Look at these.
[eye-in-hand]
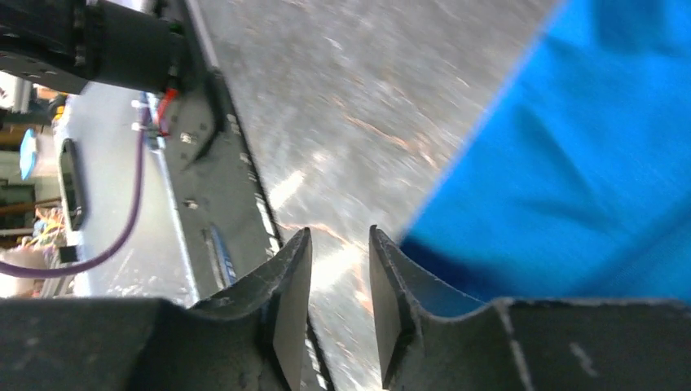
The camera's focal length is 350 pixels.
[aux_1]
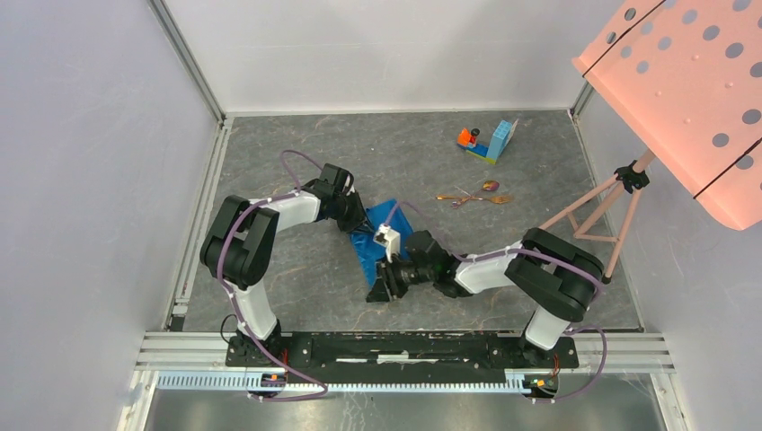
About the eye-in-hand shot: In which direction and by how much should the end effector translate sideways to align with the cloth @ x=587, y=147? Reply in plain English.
7.5 centimeters to the right, approximately.
